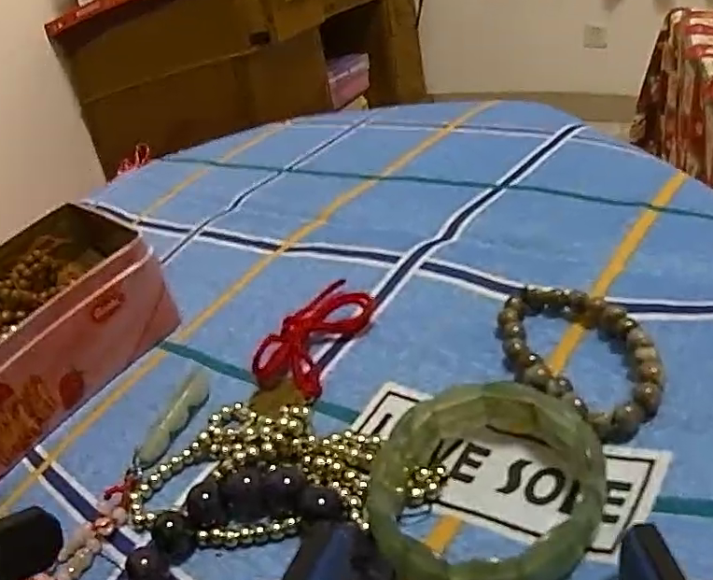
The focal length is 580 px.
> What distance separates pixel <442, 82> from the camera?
222.1cm
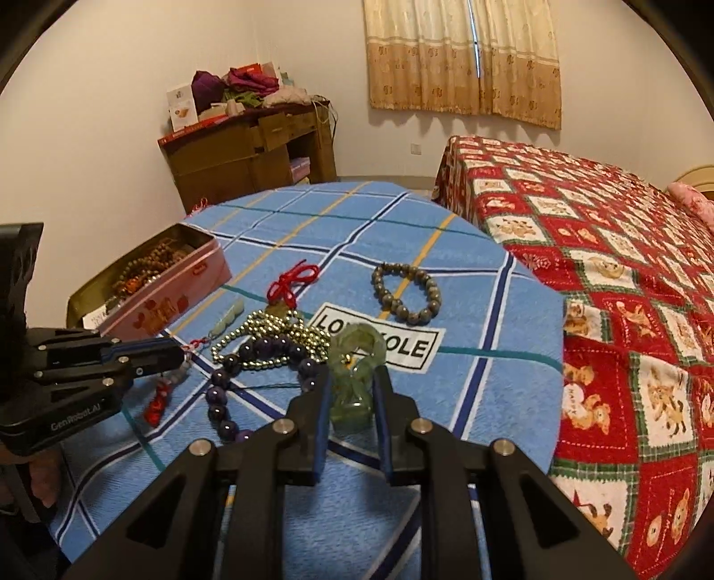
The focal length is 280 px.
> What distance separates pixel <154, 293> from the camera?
20.3cm
